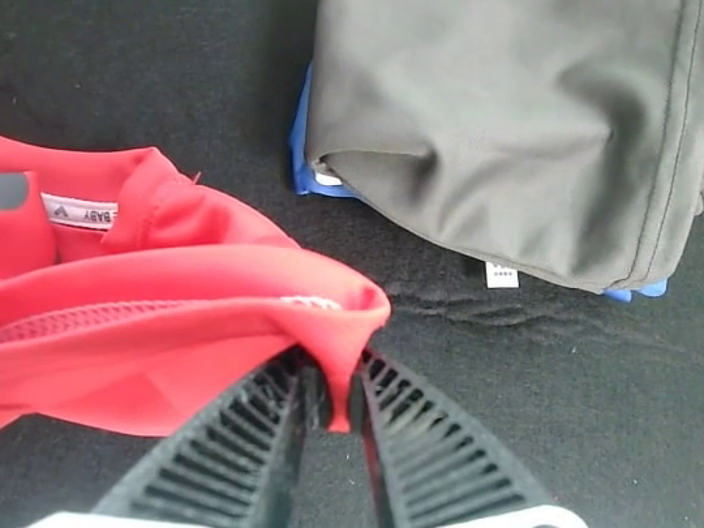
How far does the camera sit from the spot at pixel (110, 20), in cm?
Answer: Approximately 27.4 cm.
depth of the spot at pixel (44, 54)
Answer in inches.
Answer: Approximately 10.4 in.
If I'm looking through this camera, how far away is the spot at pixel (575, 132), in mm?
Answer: Approximately 247 mm.
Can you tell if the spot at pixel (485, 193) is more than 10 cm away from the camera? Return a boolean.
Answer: True
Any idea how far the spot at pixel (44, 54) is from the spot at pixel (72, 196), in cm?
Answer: Approximately 9.2 cm.
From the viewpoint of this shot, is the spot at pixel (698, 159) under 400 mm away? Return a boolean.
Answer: True
